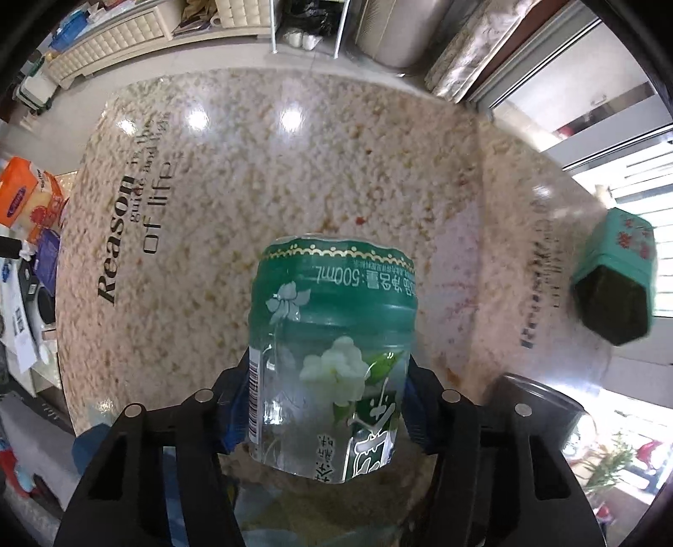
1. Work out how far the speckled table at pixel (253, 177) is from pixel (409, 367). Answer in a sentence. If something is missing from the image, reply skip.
The 3D distance between the speckled table at pixel (253, 177) and pixel (409, 367) comes to 0.132 meters.
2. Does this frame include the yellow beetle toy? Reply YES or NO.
NO
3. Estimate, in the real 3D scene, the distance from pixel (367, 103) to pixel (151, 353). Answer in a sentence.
The actual distance between pixel (367, 103) and pixel (151, 353) is close to 0.224 meters.
